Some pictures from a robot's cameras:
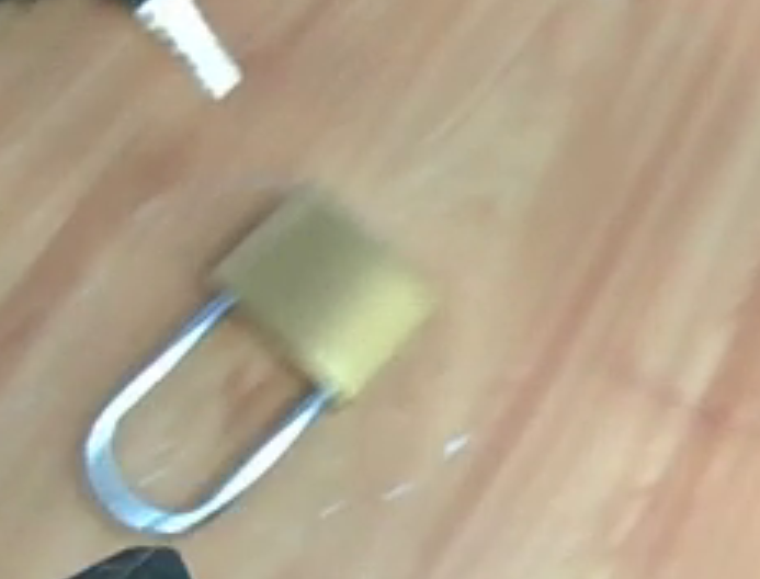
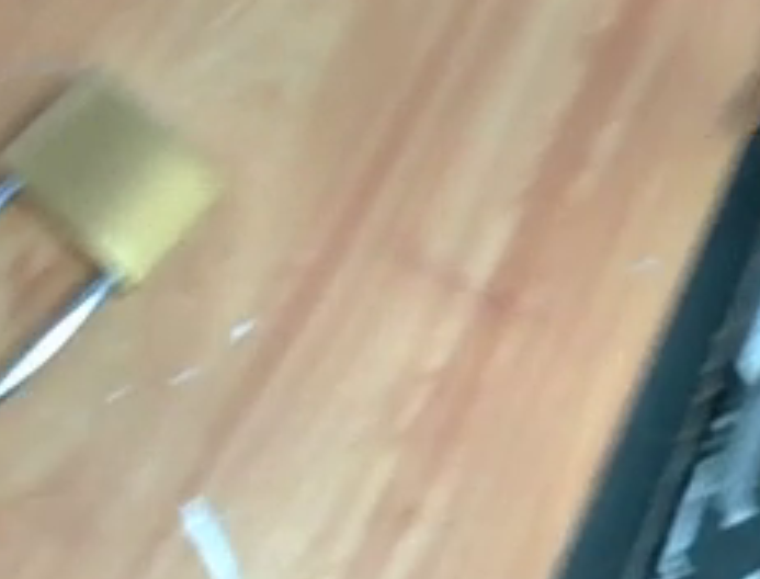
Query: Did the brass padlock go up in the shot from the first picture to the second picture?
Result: Yes
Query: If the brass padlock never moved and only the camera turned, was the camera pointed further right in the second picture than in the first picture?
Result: Yes
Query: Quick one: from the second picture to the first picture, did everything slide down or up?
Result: Down
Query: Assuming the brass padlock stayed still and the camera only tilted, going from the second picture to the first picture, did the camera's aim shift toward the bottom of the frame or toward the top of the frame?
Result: Toward the top of the frame
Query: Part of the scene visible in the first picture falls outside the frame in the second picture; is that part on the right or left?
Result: Left
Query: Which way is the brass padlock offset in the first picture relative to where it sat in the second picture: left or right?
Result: Right
